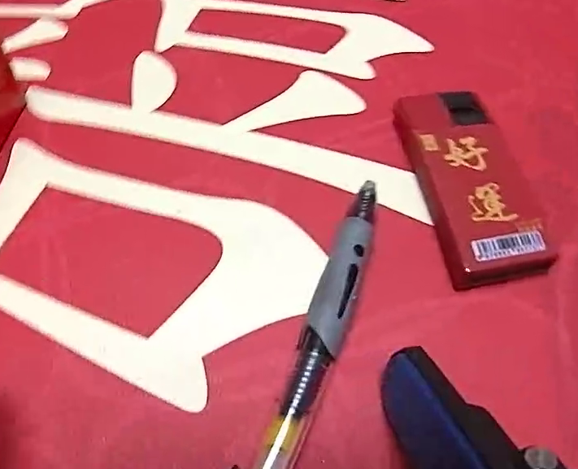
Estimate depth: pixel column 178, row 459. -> Approximately 111mm.
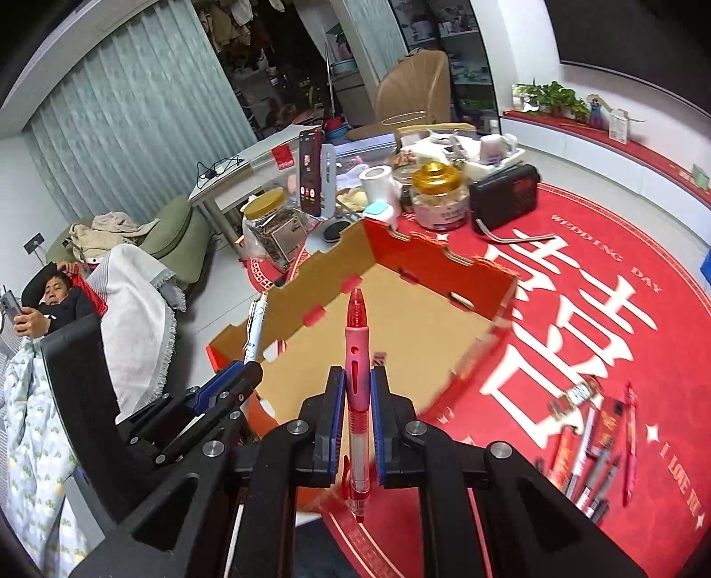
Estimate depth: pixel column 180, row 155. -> Approximately 1566mm.
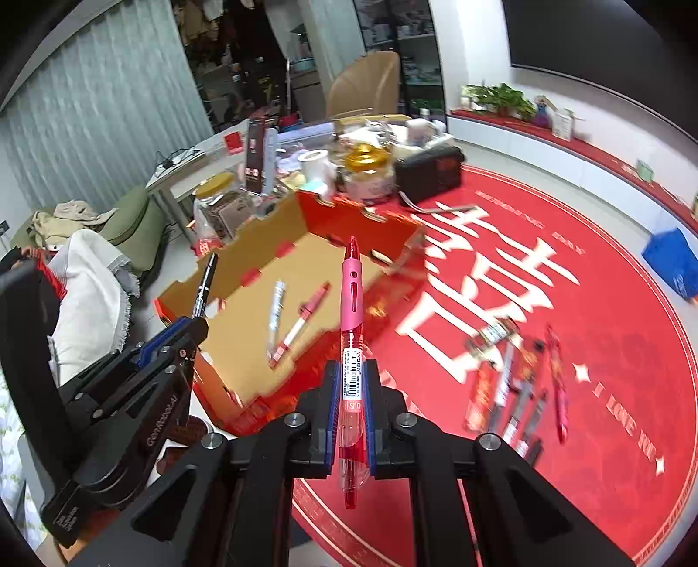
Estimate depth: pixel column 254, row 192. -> Approximately 492mm.
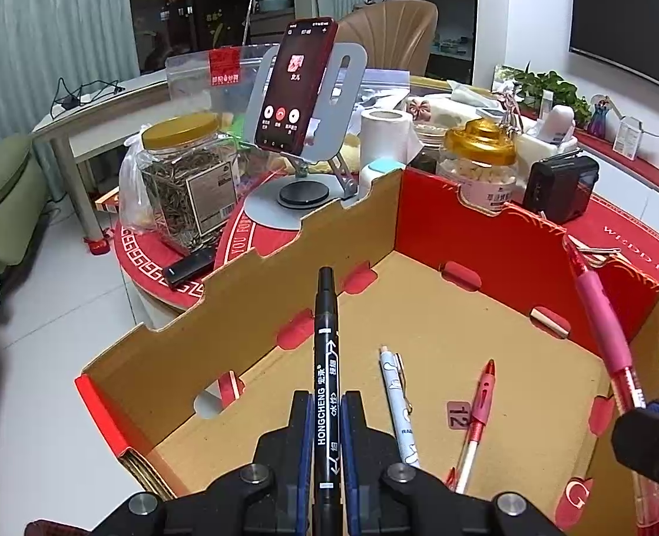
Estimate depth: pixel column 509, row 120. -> Approximately 394mm.
